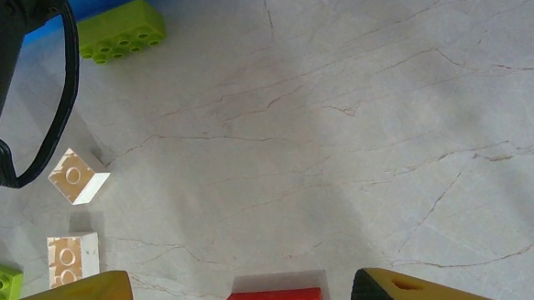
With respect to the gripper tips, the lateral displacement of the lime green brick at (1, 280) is twenty centimetres to the left.
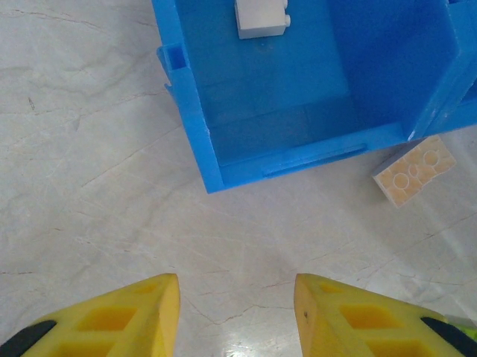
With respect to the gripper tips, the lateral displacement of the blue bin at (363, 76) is ten centimetres to the right.
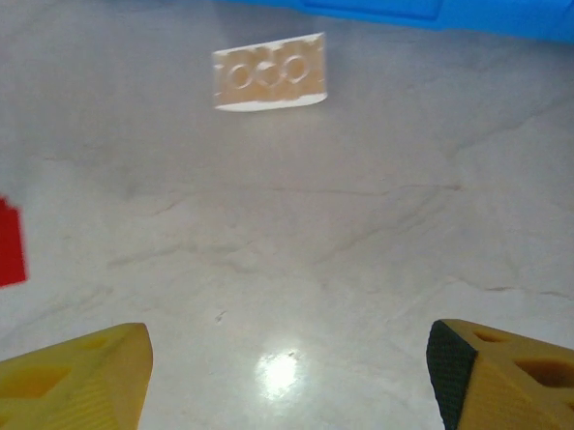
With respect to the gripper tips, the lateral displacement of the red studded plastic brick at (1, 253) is fourteen centimetres to the left.
